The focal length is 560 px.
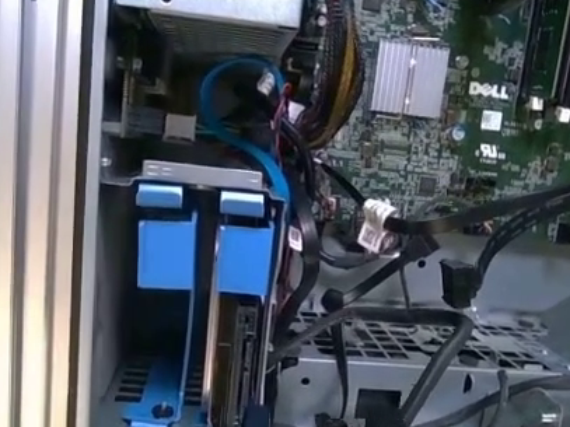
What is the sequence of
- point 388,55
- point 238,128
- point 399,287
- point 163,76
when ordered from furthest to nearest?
point 399,287 > point 388,55 > point 238,128 > point 163,76

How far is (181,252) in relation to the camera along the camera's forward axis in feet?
0.681

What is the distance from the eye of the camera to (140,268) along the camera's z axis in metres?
0.205

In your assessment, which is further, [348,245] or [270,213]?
[348,245]

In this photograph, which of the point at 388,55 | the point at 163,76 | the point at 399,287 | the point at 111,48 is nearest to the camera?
the point at 111,48

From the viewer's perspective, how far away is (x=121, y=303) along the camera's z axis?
273 mm

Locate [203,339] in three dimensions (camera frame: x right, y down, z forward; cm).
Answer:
(-3.7, 5.8, 25.0)

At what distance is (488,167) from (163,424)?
253 mm

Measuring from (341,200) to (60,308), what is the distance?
0.195 metres

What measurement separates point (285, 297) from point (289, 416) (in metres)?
0.064

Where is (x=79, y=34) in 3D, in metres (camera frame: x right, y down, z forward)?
(-0.124, -0.108, 0.339)

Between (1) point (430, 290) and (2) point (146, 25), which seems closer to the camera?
(2) point (146, 25)

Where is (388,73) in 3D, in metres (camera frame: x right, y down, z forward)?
(0.061, -0.083, 0.337)

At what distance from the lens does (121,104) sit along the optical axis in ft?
0.694

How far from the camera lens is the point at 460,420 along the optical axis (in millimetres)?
280

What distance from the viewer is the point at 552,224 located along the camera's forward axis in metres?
0.372

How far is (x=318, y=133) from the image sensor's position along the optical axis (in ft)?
0.933

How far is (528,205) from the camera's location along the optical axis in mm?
361

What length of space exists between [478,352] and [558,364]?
44mm

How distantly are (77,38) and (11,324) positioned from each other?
0.610 feet

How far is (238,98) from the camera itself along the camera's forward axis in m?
0.288

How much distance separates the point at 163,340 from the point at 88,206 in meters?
0.164

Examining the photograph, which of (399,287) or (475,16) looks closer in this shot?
(475,16)
